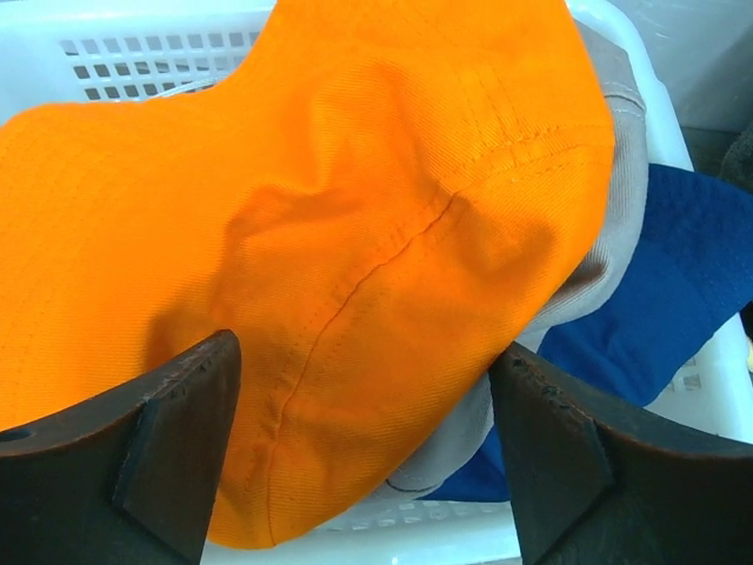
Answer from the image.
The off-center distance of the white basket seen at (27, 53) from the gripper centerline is 0.167 m to the left.
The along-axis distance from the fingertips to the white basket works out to 0.166 m.
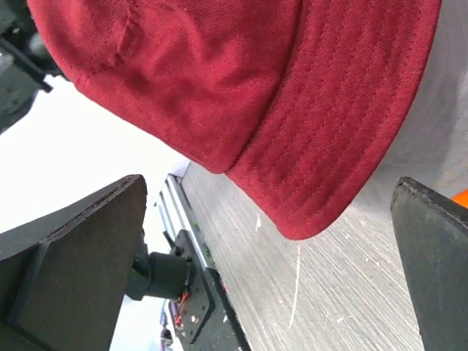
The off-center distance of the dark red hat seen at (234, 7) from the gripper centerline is 0.013 m to the left.
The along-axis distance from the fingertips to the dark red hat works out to 0.068 m.
